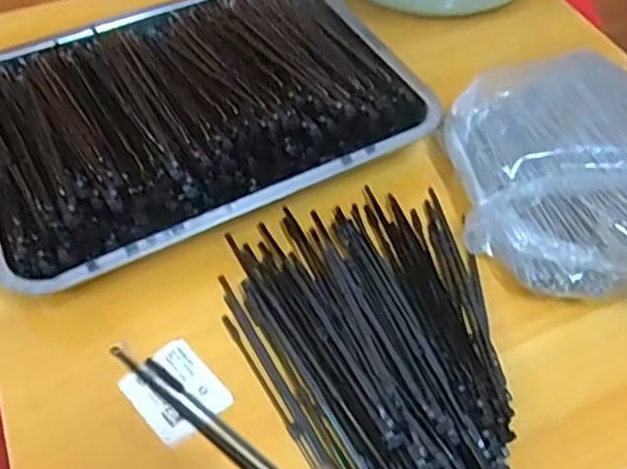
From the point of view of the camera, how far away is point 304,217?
51.1 centimetres

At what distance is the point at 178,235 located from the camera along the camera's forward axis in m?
0.472

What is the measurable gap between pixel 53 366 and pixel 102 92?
0.210 m

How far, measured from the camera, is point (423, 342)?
0.439 m

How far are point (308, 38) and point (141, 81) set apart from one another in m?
0.144

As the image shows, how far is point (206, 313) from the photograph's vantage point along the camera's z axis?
46.1 centimetres

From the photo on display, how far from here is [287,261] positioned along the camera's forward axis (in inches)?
18.89

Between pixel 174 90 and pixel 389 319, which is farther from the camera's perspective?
pixel 174 90

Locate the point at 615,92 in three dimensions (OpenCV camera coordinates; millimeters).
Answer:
(248, -117, 553)

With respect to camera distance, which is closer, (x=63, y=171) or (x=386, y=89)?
(x=63, y=171)

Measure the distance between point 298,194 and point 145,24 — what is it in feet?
0.694

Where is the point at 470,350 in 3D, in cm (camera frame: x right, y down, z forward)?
(10.0, 7.4, 43.6)

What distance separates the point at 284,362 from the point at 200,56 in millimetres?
261

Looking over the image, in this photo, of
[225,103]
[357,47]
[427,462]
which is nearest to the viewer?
[427,462]

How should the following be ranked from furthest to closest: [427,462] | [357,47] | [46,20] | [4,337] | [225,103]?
1. [46,20]
2. [357,47]
3. [225,103]
4. [4,337]
5. [427,462]

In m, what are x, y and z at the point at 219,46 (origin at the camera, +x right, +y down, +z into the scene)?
(-0.078, -0.156, 0.555)

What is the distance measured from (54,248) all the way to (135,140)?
0.094 m

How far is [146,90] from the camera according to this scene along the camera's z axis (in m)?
0.511

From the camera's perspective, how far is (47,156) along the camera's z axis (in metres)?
0.470

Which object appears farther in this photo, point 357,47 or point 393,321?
point 357,47

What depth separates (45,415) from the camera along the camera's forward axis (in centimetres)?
39.7

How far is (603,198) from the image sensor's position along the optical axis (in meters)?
0.494

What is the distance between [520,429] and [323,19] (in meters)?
0.403
